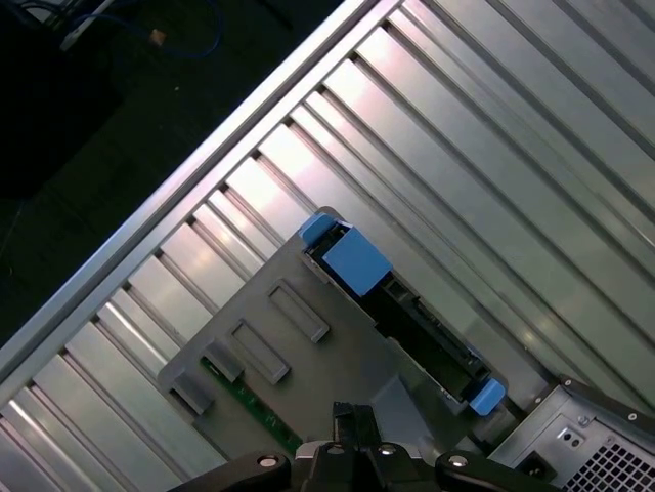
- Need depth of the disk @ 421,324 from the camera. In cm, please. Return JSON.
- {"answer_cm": 18.9}
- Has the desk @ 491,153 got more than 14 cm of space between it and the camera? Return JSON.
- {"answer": true}
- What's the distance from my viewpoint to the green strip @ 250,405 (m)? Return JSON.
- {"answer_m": 0.313}
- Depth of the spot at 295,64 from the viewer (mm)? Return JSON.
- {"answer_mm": 343}
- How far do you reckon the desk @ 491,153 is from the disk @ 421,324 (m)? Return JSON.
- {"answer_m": 0.213}
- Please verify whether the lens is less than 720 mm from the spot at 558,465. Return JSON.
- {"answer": true}
